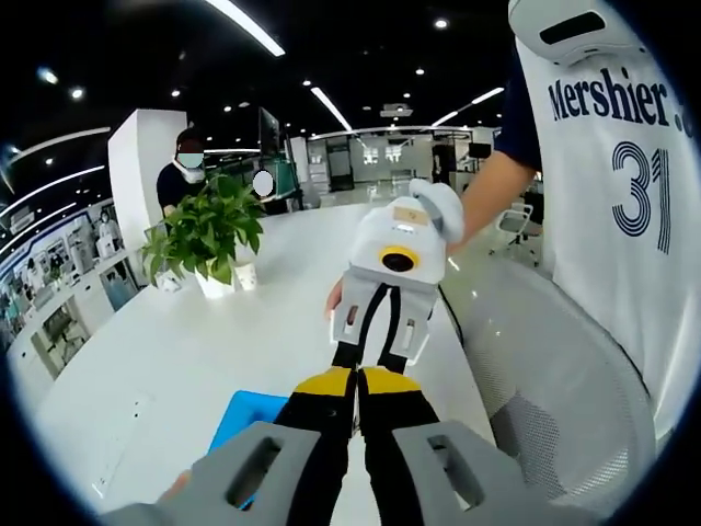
1. Find the real distance, not the image one, between the point at (471, 149) and the point at (311, 393). Answer in cm.
535.7
2. Does the camera see the point at (323, 362) at a greater distance than the point at (471, 149)? Answer yes or no.
no
3. distance camera the point at (300, 274)
Answer in cm.
70.5
4. Give me the direct distance from the point at (300, 274) to the point at (383, 324). Answer in cm.
35.4
5. I want to know how far the point at (311, 393) is from the camera. Answer in cm.
8.3
6. Does the gap between the lens and the point at (358, 163) exceed 200 centimetres? Answer yes or no.
yes
